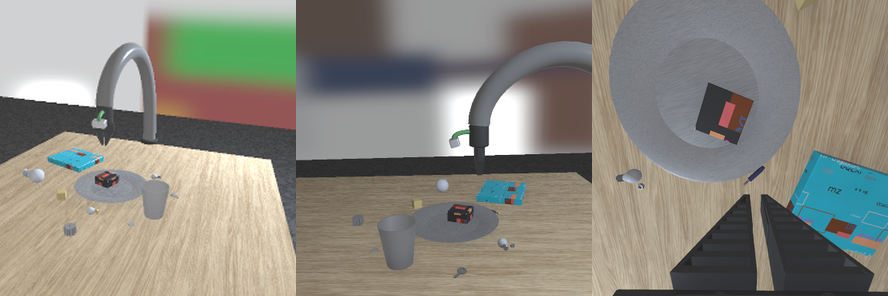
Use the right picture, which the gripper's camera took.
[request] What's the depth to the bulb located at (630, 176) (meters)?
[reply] Looks like 0.221 m.
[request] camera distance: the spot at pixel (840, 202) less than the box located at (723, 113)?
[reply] no
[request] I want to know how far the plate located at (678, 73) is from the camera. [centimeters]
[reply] I'd say 19.7 cm.
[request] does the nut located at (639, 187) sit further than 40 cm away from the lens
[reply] no
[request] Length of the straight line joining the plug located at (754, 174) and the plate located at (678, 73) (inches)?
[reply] About 7.5 in.
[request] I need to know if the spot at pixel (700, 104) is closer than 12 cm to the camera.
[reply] no
